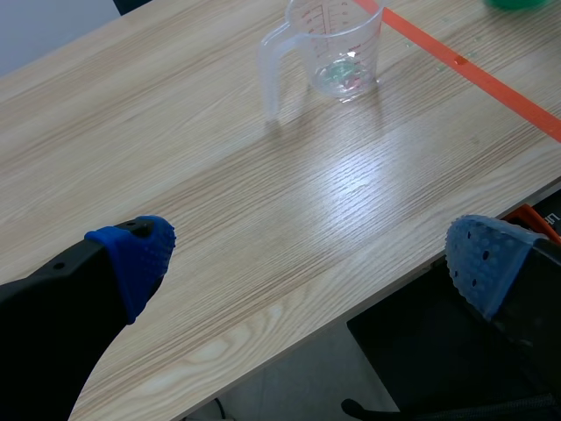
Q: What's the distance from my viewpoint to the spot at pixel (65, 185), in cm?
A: The camera is 39.4 centimeters from the spot at pixel (65, 185).
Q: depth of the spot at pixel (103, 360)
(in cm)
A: Somewhere near 28.4 centimeters.
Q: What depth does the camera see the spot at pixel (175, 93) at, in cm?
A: Roughly 43.5 centimeters from the viewpoint.
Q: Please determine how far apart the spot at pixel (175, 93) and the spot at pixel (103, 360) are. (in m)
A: I get 0.316 meters.
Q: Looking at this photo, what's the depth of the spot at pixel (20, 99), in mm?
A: Roughly 499 millimeters.
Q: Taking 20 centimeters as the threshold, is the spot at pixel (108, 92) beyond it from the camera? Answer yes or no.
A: yes
